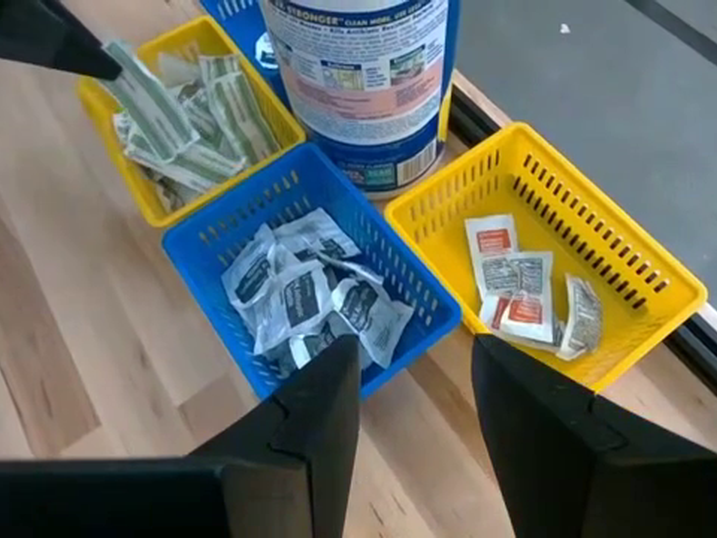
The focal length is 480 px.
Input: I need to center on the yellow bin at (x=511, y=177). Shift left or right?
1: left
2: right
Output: 2: right
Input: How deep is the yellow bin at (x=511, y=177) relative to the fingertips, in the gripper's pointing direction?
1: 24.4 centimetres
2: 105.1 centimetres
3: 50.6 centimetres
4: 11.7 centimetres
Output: 1: 24.4 centimetres
